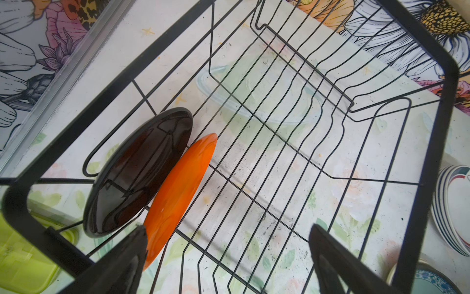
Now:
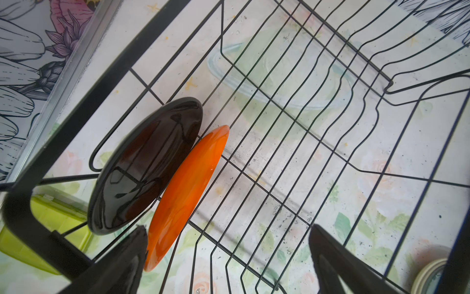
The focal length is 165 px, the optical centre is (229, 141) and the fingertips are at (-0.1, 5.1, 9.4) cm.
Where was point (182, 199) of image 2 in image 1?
[170, 207]
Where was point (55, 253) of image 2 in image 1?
[52, 247]
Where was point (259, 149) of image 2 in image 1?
[243, 160]
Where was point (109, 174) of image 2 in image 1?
[105, 177]
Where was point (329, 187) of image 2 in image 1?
[307, 194]
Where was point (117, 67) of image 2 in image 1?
[123, 77]
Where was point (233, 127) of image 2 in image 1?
[220, 138]
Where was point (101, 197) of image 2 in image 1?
[96, 200]
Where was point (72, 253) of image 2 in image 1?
[68, 249]
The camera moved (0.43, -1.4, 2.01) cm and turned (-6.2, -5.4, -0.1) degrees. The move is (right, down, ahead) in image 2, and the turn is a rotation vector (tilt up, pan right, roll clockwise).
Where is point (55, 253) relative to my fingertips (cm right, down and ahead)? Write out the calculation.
Same point in image 1: (52, 247)
Lens distortion: small
With the camera's turn undone = (52, 247) rotated by (6.2, 5.4, 0.1) degrees = (91, 215)
Parallax in y = 215 - 253 = -38 px
Pixels from centre = 215 - 141 = 74 px
Depth = (focal length * move down - pixels from centre * move ahead) / parallax = (165 * (-1.4) - 74 * 2.01) / (-38) = (-231 - 148.74) / (-38) = -379.74 / (-38) = 10.0 cm
Right of the camera: about -10.5 cm
Down from the camera: about 6.4 cm
From the fingertips = (right, down, depth) - fingertips = (-10.5, 6.4, 10.0) - (-0.1, 5.1, 9.4) = (-10.4, 1.3, 0.6) cm
Between the fingers? no
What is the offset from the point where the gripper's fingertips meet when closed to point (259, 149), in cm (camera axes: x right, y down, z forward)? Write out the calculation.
Same point in image 1: (243, 160)
Lens distortion: small
With the camera's turn undone = (243, 160) rotated by (6.2, 5.4, 0.1) degrees = (259, 142)
Parallax in y = 142 - 149 = -7 px, too small to triangulate
Depth: about 27.3 cm
Right of the camera: about 5.1 cm
Down from the camera: about 1.2 cm
From the fingertips = (right, down, depth) - fingertips = (5.1, 1.2, 27.3) - (-0.1, 5.1, 9.4) = (5.2, -3.9, 17.9) cm
Between the fingers? no
